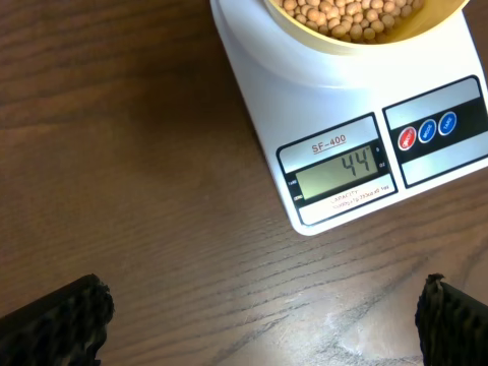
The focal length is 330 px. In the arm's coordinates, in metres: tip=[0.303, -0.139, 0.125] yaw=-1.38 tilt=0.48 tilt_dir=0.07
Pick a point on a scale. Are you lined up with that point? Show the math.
Scale: pixel (244, 70)
Where the gripper would land: (254, 236)
Gap right in the picture: about -0.008 m
Gap up in the picture: about 0.105 m
Picture right, in the arm's axes = (cos(yaw), sin(yaw)) = (cos(-1.38), sin(-1.38)) = (0.190, -0.982)
Picture up, in the arm's axes = (-sin(yaw), cos(yaw)) = (0.982, 0.190)
Move = gap right * picture right + gap up * picture up = -0.008 * (0.190, -0.982) + 0.105 * (0.982, 0.190) = (0.102, 0.028) m
Target = tip + move = (0.303, -0.139) + (0.102, 0.028) = (0.405, -0.111) m
Length of the move = sqrt(0.102^2 + 0.028^2) = 0.106 m
Lined up (within 0.02 m)? 0.106 >= 0.02, so no
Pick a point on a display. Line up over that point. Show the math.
Display: pixel (341, 167)
Where the gripper would land: (254, 236)
Gap right in the picture: about 0.054 m
Gap up in the picture: about 0.047 m
Picture right, in the arm's axes = (cos(yaw), sin(yaw)) = (cos(-1.38), sin(-1.38)) = (0.190, -0.982)
Picture up, in the arm's axes = (-sin(yaw), cos(yaw)) = (0.982, 0.190)
Move = gap right * picture right + gap up * picture up = 0.054 * (0.190, -0.982) + 0.047 * (0.982, 0.190) = (0.056, -0.044) m
Target = tip + move = (0.303, -0.139) + (0.056, -0.044) = (0.359, -0.183) m
Length of the move = sqrt(0.056^2 + (-0.044)^2) = 0.071 m
Lined up already (within 0.02 m)? 0.071 >= 0.02, so no
